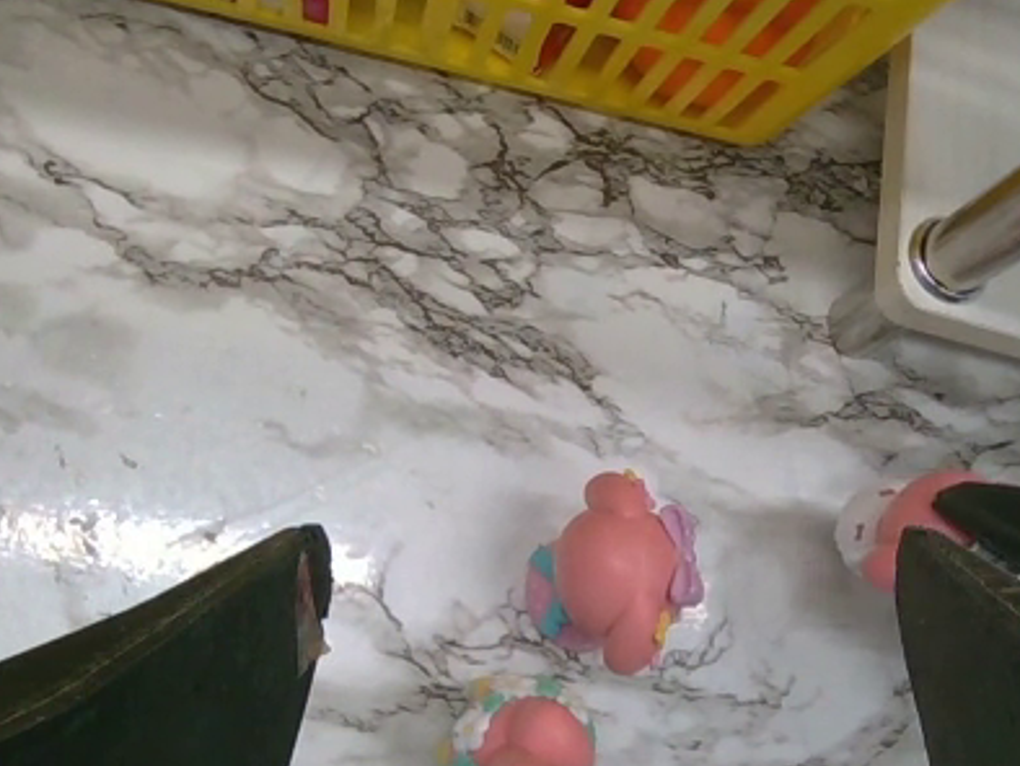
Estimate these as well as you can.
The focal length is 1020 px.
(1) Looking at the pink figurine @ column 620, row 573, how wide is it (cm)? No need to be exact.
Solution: 4 centimetres wide.
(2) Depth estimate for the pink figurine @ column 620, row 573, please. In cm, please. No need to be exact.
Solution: It's 29 centimetres away.
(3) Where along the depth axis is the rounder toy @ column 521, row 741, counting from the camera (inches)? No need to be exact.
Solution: 10 inches, roughly.
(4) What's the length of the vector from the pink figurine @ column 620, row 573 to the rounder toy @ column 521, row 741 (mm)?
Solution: Close to 53 millimetres.
